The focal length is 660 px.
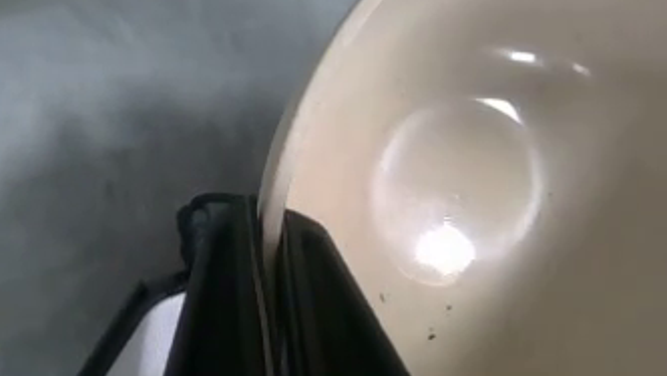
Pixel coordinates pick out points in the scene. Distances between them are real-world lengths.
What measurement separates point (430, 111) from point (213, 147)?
0.515 m

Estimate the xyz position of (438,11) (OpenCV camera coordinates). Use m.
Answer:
(0.023, -0.039, 0.159)

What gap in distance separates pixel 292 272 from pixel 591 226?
11.7cm

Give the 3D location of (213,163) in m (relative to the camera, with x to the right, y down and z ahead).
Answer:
(-0.124, -0.025, 0.674)

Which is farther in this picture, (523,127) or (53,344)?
(53,344)

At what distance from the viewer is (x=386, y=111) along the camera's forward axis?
6.81 inches

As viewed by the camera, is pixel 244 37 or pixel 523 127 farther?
pixel 244 37

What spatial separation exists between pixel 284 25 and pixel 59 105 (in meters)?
0.241

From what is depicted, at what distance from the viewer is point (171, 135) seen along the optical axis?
2.160 feet

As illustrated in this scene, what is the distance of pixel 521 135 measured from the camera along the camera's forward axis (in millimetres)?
190

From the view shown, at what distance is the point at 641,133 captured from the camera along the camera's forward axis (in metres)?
0.187

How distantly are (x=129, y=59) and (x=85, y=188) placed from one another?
0.443 feet

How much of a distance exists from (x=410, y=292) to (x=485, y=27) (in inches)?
2.75

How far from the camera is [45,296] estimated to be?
62.4 centimetres

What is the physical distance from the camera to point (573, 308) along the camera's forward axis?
0.621ft

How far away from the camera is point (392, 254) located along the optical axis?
182 millimetres

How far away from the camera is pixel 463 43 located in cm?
17.2

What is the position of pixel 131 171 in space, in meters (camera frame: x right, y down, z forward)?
(-0.204, -0.017, 0.647)

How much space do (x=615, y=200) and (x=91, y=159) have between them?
0.544m

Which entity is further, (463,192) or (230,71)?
(230,71)

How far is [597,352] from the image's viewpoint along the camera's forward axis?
0.602 feet
